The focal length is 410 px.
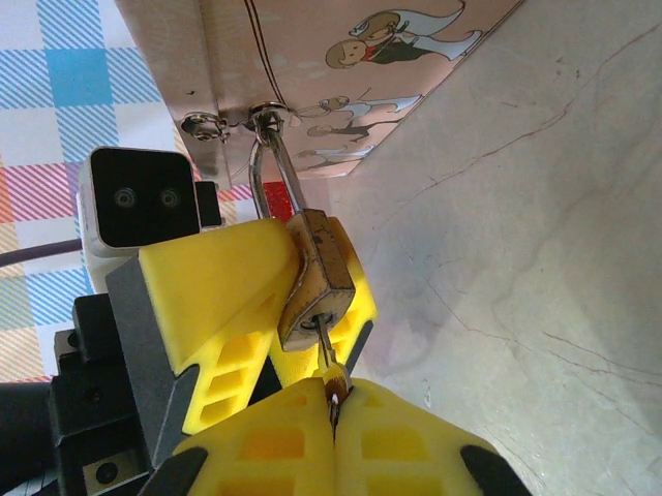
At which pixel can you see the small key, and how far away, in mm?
(328, 357), 97 mm

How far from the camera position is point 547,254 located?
0.094 metres

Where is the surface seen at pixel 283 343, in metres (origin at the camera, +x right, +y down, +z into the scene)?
(-0.011, 0.024, 0.105)

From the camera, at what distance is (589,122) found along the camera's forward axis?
0.079 meters

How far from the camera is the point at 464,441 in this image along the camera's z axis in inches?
2.54

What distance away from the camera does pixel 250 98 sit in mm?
114

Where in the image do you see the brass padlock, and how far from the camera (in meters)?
(323,277), 0.093 meters

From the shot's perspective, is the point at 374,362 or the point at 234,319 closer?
the point at 234,319

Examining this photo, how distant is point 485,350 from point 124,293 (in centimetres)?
10.7

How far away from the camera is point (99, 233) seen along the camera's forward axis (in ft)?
0.497

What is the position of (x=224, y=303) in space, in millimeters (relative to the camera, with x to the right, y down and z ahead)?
(-23, 12, 93)

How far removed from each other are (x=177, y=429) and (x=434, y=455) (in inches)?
2.67

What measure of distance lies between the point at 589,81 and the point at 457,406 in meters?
0.113

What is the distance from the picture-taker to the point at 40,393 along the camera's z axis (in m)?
0.181

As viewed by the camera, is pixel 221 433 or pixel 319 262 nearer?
pixel 221 433

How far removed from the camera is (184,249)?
9.8 cm

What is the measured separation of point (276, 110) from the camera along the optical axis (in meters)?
0.123

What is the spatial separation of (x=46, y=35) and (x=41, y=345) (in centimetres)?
49.6

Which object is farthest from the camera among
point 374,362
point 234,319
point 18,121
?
point 18,121
